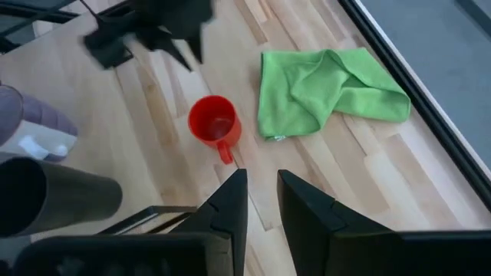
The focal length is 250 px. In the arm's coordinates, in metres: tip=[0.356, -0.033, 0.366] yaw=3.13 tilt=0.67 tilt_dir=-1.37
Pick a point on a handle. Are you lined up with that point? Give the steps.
Handle: pixel (224, 149)
Spot straight below the gripper: (283, 205)
Offset right in the image: about -0.101 m
Offset up in the image: about 0.096 m
Image right, in the arm's axes = (cos(yaw), sin(yaw)) = (cos(3.13), sin(3.13)) = (-1.000, 0.012)
Image up, in the arm's axes = (-sin(yaw), cos(yaw)) = (-0.012, -1.000)
Move = offset right * image right + offset up * image up = -0.101 * (-1.000, 0.012) + 0.096 * (-0.012, -1.000) = (0.100, -0.097) m
Target = tip + move = (0.356, -0.033) + (0.100, -0.097) = (0.456, -0.130) m
Distance to move = sqrt(0.100^2 + (-0.097)^2) = 0.139 m
Lined up (within 0.02 m)? 0.139 >= 0.02, so no
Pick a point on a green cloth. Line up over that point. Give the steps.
Green cloth: pixel (324, 81)
Spot straight below the gripper: (283, 205)
Offset right in the image: about 0.090 m
Offset up in the image: about 0.236 m
Image right, in the arm's axes = (cos(yaw), sin(yaw)) = (cos(3.13), sin(3.13)) = (-1.000, 0.012)
Image up, in the arm's axes = (-sin(yaw), cos(yaw)) = (-0.012, -1.000)
Move = offset right * image right + offset up * image up = 0.090 * (-1.000, 0.012) + 0.236 * (-0.012, -1.000) = (-0.093, -0.235) m
Target = tip + move = (0.356, -0.033) + (-0.093, -0.235) = (0.263, -0.268) m
Distance to move = sqrt((-0.093)^2 + (-0.235)^2) = 0.253 m
Lined up before the move (within 0.02 m)? 0.253 >= 0.02, so no
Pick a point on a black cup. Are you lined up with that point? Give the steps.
Black cup: pixel (55, 196)
Spot straight below the gripper: (283, 205)
Offset right in the image: about -0.213 m
Offset up in the image: about 0.000 m
Image right, in the arm's axes = (cos(yaw), sin(yaw)) = (cos(3.13), sin(3.13)) = (-1.000, 0.012)
Image up, in the arm's axes = (-sin(yaw), cos(yaw)) = (-0.012, -1.000)
Move = offset right * image right + offset up * image up = -0.213 * (-1.000, 0.012) + 0.000 * (-0.012, -1.000) = (0.213, -0.003) m
Target = tip + move = (0.356, -0.033) + (0.213, -0.003) = (0.569, -0.036) m
Distance to move = sqrt(0.213^2 + (-0.003)^2) = 0.213 m
Lined up (within 0.02 m)? 0.213 >= 0.02, so no
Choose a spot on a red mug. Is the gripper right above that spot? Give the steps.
Red mug: pixel (213, 122)
Spot straight below the gripper: (283, 205)
Offset right in the image: about -0.136 m
Offset up in the image: about 0.165 m
Image right, in the arm's axes = (cos(yaw), sin(yaw)) = (cos(3.13), sin(3.13)) = (-1.000, 0.012)
Image up, in the arm's axes = (-sin(yaw), cos(yaw)) = (-0.012, -1.000)
Move = offset right * image right + offset up * image up = -0.136 * (-1.000, 0.012) + 0.165 * (-0.012, -1.000) = (0.134, -0.167) m
Target = tip + move = (0.356, -0.033) + (0.134, -0.167) = (0.490, -0.200) m
Distance to move = sqrt(0.134^2 + (-0.167)^2) = 0.214 m
Lined up (within 0.02 m)? 0.214 >= 0.02, so no
